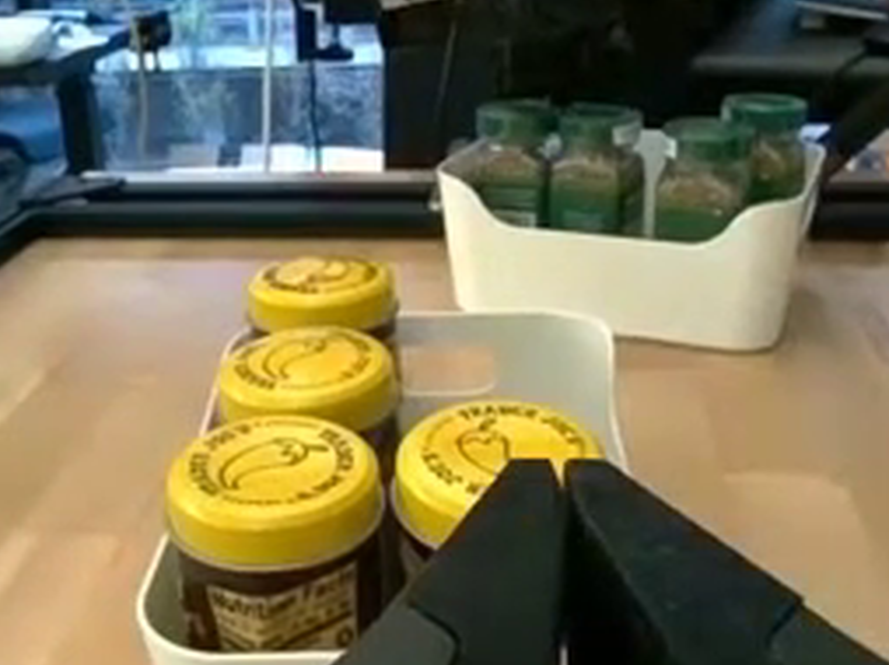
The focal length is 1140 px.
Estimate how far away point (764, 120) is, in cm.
60.0
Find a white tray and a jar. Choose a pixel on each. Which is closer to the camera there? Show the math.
White tray: pixel (684, 292), depth: about 57.8 cm
Jar: pixel (274, 481), depth: about 25.6 cm
Depths: 25.6 < 57.8
Closer to the camera: jar
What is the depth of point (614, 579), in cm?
8.1
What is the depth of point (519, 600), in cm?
7.4
